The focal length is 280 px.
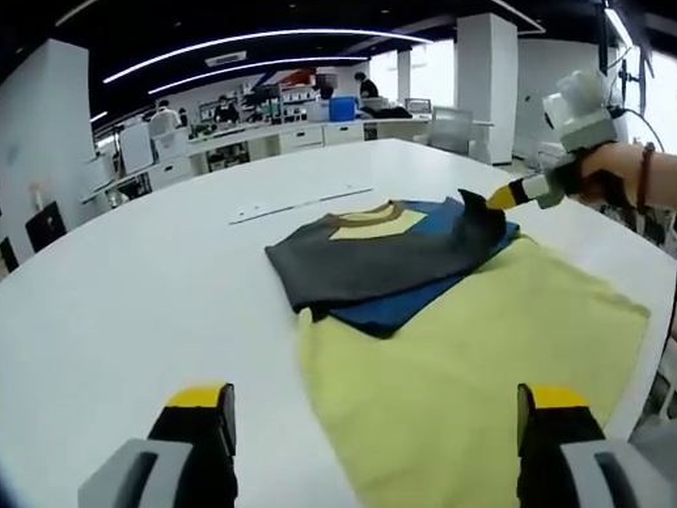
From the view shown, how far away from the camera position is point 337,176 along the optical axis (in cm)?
67.1

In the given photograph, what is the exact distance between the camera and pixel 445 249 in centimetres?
33.0

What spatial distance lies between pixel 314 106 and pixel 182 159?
153.9 cm

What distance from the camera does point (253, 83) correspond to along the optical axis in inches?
221.09

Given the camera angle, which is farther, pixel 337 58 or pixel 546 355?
pixel 337 58

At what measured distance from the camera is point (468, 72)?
354.0cm

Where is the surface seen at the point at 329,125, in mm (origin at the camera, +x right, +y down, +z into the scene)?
(-108, -1165, 2315)

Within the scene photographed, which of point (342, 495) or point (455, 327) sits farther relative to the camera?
point (455, 327)

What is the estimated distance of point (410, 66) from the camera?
5285 mm

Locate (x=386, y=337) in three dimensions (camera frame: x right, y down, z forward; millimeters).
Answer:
(40, 71, 225)

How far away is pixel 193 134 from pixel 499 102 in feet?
17.817

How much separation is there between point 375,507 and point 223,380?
6.02 inches

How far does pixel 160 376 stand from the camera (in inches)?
7.91

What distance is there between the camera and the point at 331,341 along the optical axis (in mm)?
227

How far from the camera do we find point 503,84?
10.691 ft

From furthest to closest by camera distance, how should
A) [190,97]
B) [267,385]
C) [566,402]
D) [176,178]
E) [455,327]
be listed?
[190,97] → [176,178] → [455,327] → [267,385] → [566,402]

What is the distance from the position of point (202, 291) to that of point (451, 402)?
0.962 ft

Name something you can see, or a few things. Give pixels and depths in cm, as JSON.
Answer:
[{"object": "yellow template", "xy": [465, 382], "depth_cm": 17.4}]
